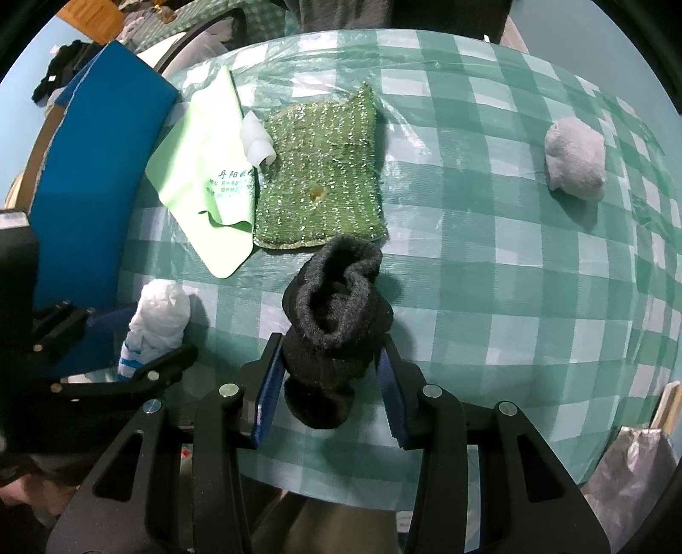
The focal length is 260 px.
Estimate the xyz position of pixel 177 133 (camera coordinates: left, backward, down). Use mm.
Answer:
(145, -191, -135)

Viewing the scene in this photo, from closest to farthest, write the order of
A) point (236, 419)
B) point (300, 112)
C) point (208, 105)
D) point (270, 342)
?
point (236, 419) → point (270, 342) → point (300, 112) → point (208, 105)

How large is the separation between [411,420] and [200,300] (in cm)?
15.9

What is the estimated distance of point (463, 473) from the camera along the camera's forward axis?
0.04 meters

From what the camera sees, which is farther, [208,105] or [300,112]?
[208,105]

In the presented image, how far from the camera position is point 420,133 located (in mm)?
145

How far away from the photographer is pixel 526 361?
122 millimetres

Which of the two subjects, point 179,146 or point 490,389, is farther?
point 179,146

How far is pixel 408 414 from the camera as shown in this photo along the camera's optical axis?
67mm

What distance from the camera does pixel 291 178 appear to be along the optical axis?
0.15 m

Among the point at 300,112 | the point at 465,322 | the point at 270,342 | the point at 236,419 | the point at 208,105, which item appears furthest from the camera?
the point at 208,105

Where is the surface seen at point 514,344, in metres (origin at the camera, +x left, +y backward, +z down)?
(-0.110, -0.125, 0.040)

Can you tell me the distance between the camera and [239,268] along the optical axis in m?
0.17

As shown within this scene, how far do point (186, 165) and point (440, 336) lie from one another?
227 mm

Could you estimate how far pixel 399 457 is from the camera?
13.5cm

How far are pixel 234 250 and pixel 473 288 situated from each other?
15.0cm

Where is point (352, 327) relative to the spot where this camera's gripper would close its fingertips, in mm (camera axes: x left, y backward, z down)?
(-7, 41, -19)

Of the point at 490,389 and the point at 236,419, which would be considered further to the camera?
the point at 490,389

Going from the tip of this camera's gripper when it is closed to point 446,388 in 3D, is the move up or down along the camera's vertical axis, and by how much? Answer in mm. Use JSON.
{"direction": "down", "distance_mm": 29}

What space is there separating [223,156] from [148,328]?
13.5cm

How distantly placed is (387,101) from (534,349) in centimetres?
18.9

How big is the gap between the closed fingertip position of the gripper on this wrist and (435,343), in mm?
59

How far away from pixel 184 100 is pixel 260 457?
12.99 inches

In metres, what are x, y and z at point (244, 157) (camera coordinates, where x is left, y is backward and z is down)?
(0.061, -0.168, -0.086)

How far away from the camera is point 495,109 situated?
0.13m

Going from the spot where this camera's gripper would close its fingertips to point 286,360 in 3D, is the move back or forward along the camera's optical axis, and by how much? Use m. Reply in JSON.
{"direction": "back", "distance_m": 0.025}

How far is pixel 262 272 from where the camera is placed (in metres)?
0.16
